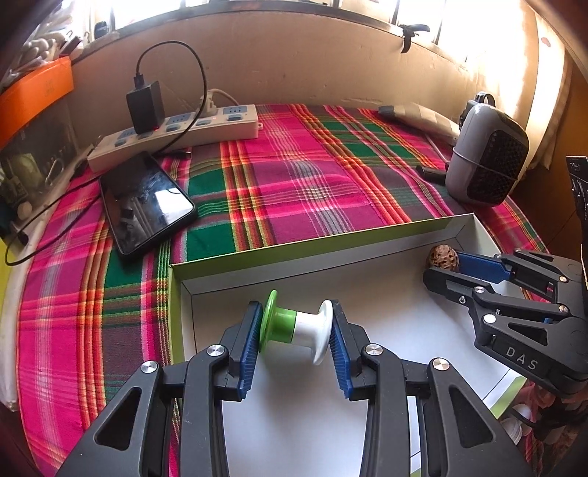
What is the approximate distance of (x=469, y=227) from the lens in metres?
0.165

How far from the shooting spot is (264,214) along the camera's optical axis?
181mm

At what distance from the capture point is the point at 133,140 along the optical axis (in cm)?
21.8

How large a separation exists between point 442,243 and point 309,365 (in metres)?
0.162

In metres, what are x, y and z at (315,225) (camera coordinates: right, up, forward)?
(0.017, 0.019, 0.177)

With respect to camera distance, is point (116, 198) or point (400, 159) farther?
point (400, 159)

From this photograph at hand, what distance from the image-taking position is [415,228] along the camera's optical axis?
5.74 inches

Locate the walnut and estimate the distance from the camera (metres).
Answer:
(442, 258), 0.138 metres

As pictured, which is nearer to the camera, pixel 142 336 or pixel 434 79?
pixel 142 336

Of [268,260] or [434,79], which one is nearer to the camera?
[268,260]

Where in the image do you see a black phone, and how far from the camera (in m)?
(145, 206), 0.168 m

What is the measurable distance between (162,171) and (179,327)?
174mm

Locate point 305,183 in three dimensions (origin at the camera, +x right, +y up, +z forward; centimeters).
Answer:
(1.1, 6.3, 20.8)

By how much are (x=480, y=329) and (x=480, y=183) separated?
203 mm

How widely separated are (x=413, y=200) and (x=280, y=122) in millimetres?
224

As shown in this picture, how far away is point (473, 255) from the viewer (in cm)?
13.4

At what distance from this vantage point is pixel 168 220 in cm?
16.0

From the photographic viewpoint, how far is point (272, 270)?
136 mm

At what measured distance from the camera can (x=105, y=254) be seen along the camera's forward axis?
0.472 ft

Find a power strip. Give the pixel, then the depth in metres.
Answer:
(176,132), 0.226 metres
